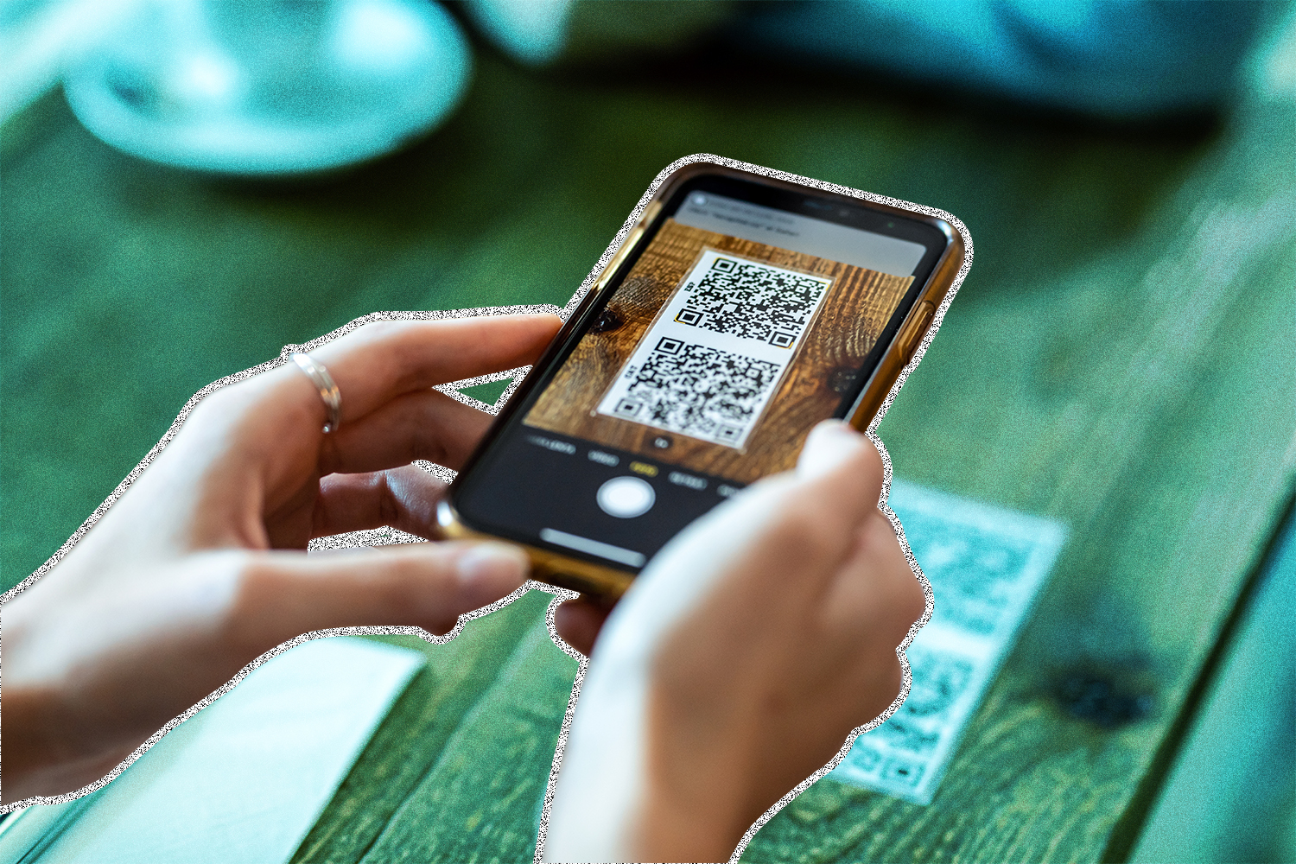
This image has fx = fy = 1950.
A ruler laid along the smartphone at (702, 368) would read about 14.3 cm.
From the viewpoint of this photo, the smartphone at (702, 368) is 49.3 cm away.
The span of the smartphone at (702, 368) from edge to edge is 6.9 cm.
